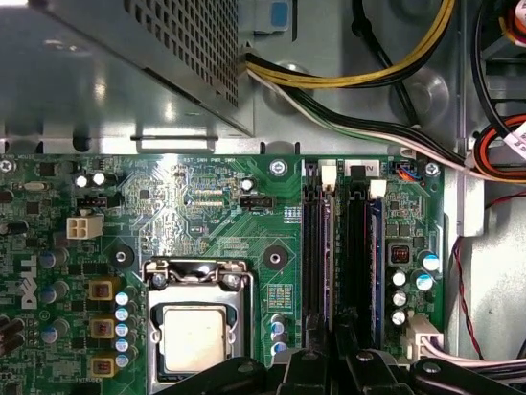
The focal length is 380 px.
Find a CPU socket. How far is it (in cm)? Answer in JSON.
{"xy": [201, 303], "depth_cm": 17.9}
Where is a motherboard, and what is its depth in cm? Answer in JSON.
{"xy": [151, 269], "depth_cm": 18.0}
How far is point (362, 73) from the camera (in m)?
0.190
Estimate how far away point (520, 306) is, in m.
0.196
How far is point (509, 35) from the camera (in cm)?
13.7
